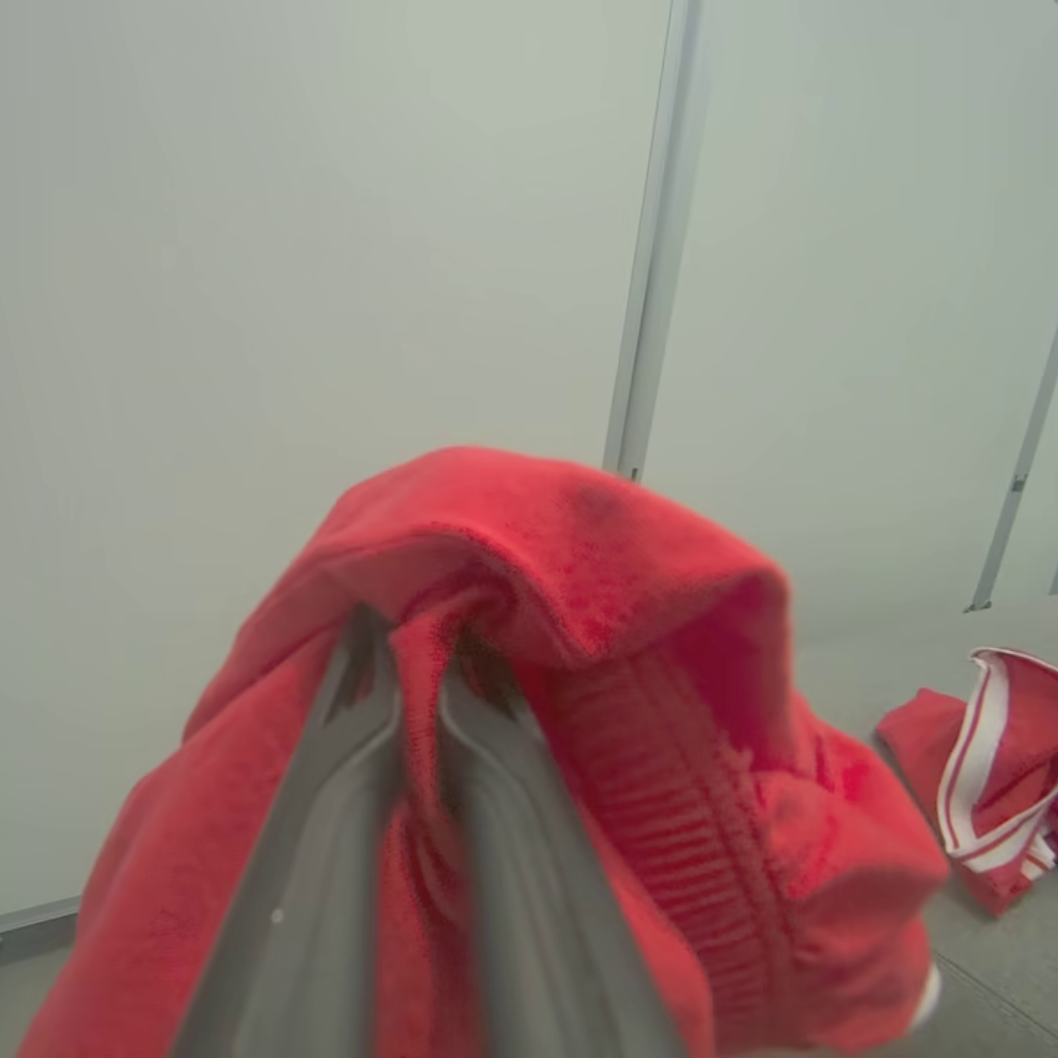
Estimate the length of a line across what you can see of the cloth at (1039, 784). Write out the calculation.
Actual size ≈ 13.0 cm
Endpoints: (1010, 652), (1056, 860)
Apparent size = √((1056 − 1010)² + (860 − 652)²) = 213 px
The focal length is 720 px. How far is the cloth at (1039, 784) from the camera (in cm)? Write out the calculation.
Depth = focal length × actual size / apparent size = 720 × 13.0 / 213 = 43.9 cm
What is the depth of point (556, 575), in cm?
7.8
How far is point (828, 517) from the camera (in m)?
1.157
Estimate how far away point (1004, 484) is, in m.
1.404
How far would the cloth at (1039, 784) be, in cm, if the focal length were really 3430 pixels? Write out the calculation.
Depth = focal length × actual size / apparent size = 3430 × 13.0 / 213 = 209.3 cm
